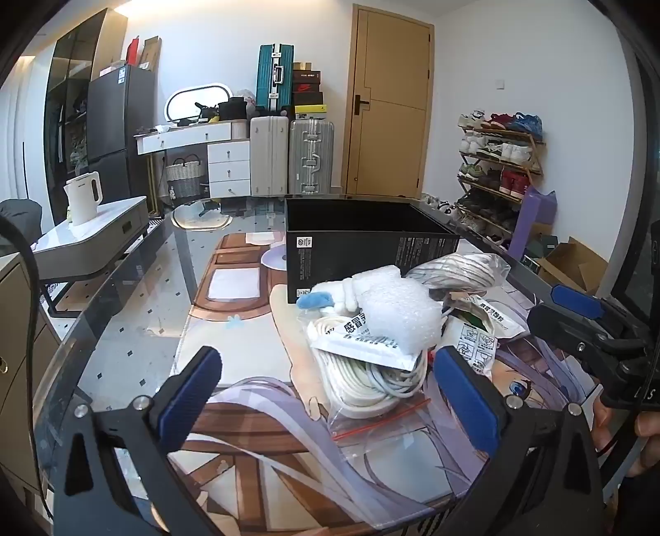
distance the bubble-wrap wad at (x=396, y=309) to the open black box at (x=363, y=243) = 10.7 centimeters
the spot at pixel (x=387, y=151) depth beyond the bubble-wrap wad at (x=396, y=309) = 221.1 centimeters
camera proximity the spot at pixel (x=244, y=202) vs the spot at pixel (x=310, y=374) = the spot at pixel (x=310, y=374)
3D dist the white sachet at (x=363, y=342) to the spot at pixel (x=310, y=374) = 5.6 centimeters
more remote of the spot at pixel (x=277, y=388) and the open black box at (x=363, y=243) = the open black box at (x=363, y=243)
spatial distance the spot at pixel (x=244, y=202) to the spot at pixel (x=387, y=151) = 221.4 centimeters
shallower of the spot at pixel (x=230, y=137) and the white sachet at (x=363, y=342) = the white sachet at (x=363, y=342)
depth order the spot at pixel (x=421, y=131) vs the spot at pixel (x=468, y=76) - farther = the spot at pixel (x=421, y=131)
